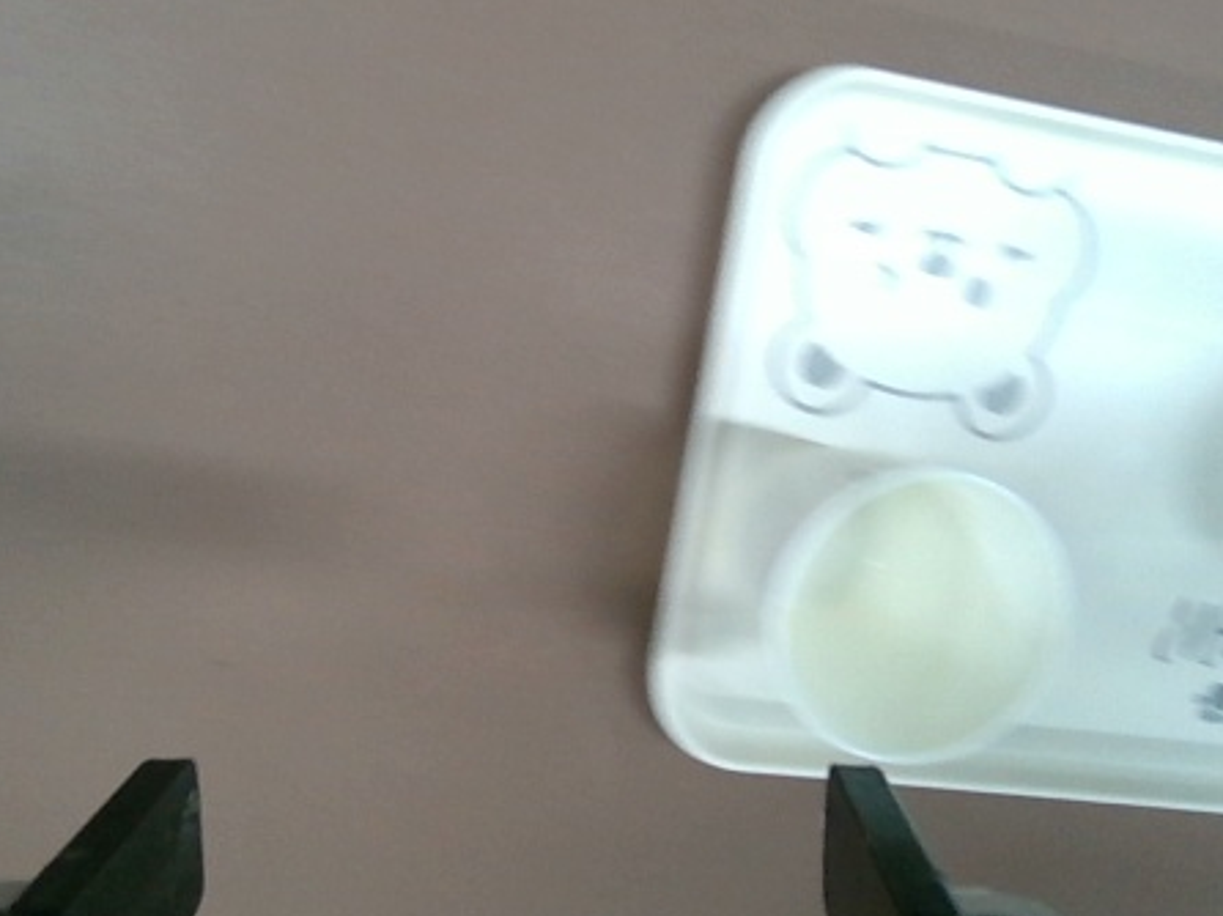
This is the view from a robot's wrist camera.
If the cup were pushed a little toward the right edge of the frame, would it get farther from the centre?
yes

Does hugging the right side of the frame give more or less clearance from the cup than hugging the left side?
less

